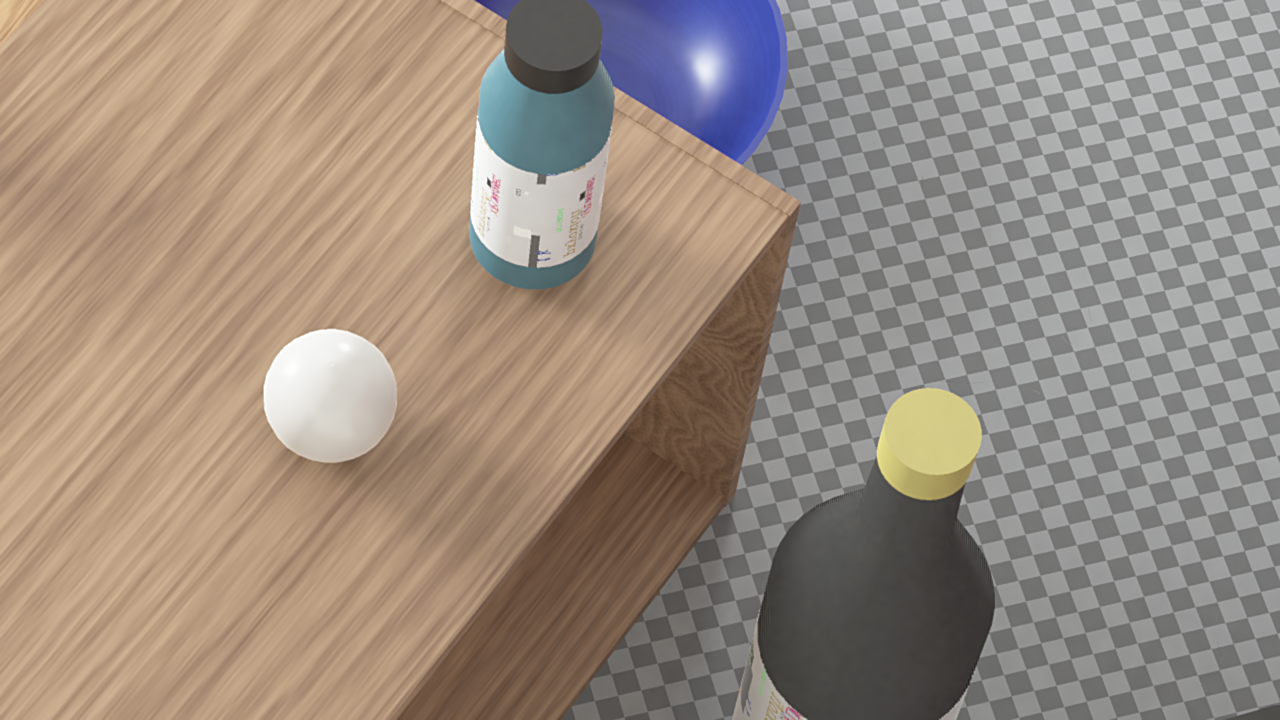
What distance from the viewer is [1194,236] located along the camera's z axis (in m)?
1.542

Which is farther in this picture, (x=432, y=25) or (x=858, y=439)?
(x=858, y=439)

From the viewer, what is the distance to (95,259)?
124.2 centimetres

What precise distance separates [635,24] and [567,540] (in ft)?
0.793

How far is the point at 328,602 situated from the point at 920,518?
190mm

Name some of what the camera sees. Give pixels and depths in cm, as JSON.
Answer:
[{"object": "ball", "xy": [330, 396], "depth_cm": 117.8}]

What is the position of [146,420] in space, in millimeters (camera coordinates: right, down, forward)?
(-160, 20, 1215)

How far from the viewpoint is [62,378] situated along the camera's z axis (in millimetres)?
1220

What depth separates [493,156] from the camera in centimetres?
119.0

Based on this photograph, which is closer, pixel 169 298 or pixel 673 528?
pixel 169 298

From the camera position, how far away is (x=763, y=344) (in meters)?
1.353

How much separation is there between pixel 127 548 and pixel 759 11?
44.4cm

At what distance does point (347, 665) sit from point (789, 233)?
228 mm

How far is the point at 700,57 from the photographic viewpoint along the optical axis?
154.9 centimetres

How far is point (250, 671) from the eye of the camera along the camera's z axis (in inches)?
46.25

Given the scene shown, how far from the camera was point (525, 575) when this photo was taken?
56.51 inches

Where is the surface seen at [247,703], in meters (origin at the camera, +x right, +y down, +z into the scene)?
(-0.123, 0.108, 1.169)

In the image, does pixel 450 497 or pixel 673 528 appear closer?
pixel 450 497
